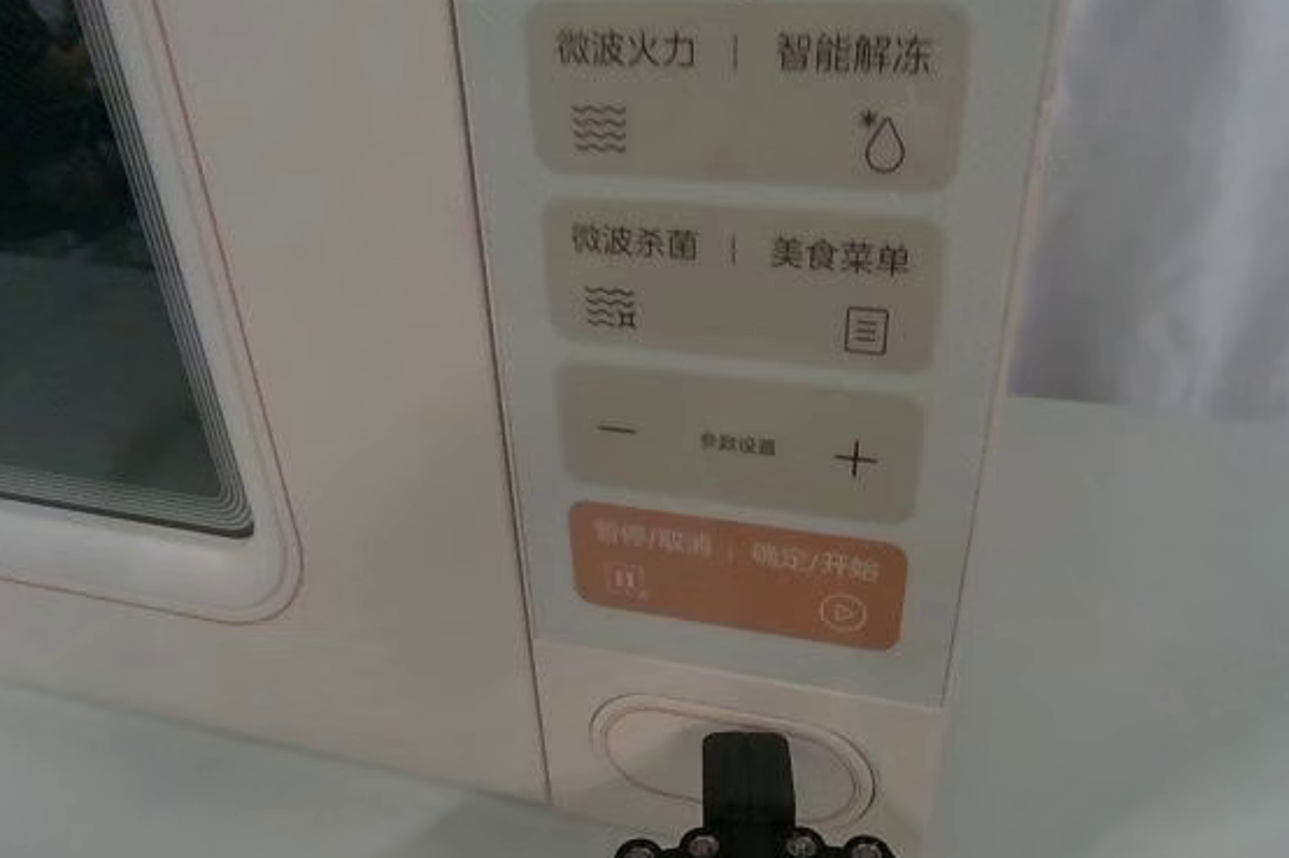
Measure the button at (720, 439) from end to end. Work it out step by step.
Physical size ≈ 5.8 cm
Edges: (561, 422), (917, 462)
Size in pixels = √((917 - 561)² + (462 - 422)²) = 358 px
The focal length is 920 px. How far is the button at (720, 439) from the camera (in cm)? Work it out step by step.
Depth = focal length × physical size / size in pixels = 920 × 5.8 / 358 = 14.9 cm
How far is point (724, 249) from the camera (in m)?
0.13
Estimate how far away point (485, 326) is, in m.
0.15
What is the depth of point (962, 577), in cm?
14.8
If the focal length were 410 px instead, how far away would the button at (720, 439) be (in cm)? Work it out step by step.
Depth = focal length × physical size / size in pixels = 410 × 5.8 / 358 = 6.6 cm
